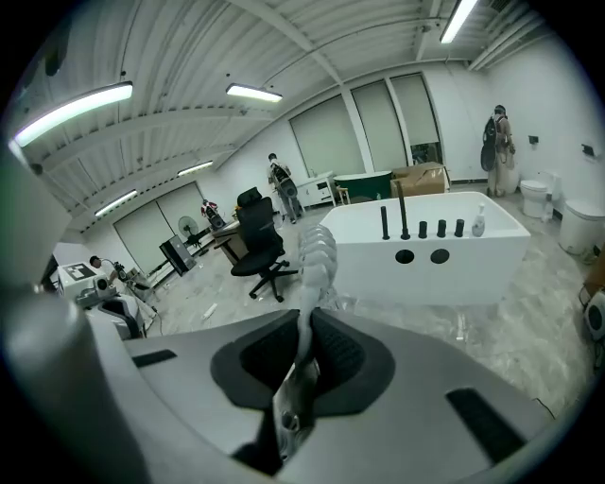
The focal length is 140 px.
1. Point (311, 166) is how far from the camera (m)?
3.70m
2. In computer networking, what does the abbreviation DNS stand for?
Domain Name System
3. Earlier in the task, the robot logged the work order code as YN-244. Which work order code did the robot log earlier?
YN-244
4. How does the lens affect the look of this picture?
The wide-angle lens bends straight lines and leaves the corners dark.
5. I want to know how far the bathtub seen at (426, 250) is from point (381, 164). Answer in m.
3.17m
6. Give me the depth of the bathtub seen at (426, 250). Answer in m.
0.63m
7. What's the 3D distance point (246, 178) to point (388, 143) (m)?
4.48m
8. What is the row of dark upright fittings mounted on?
The rim of the white bathtub
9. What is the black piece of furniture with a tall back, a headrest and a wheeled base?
Chair
